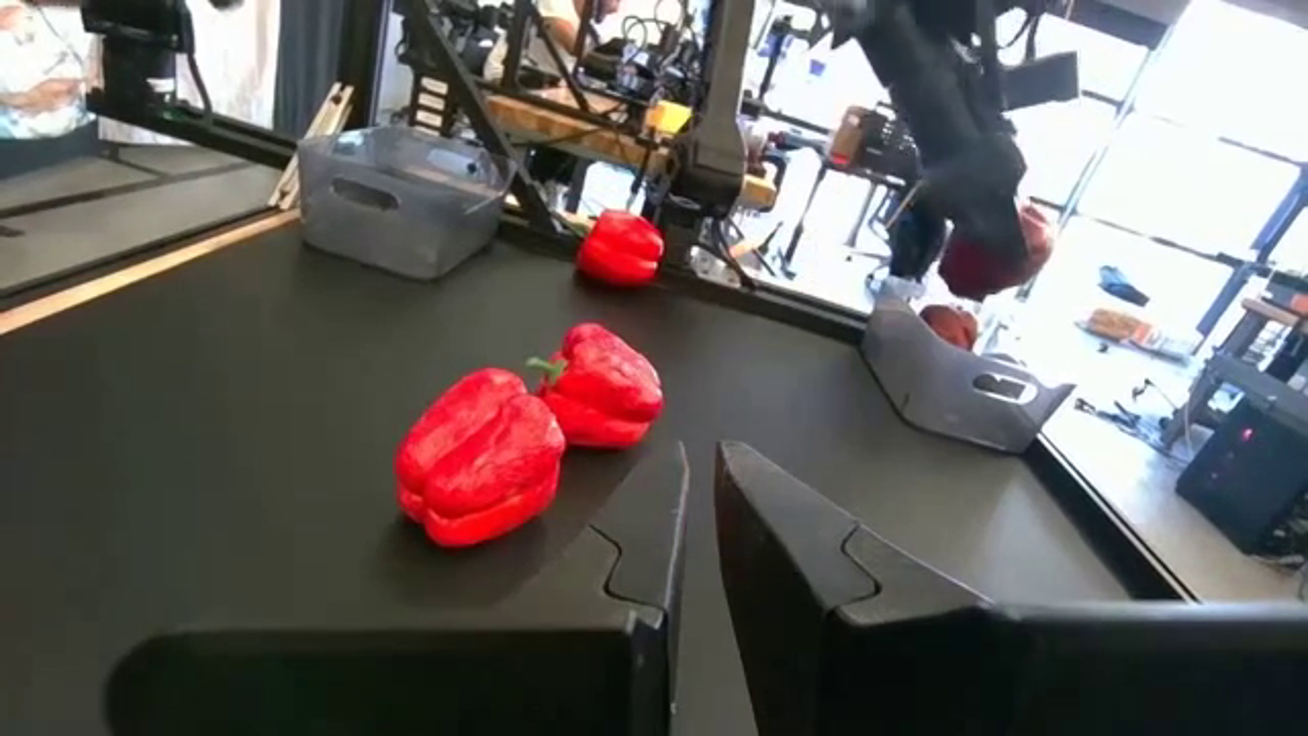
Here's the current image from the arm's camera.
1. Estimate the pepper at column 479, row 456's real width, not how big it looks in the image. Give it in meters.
Approximately 0.077 meters.
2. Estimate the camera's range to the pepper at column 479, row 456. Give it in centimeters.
Approximately 29.8 centimeters.
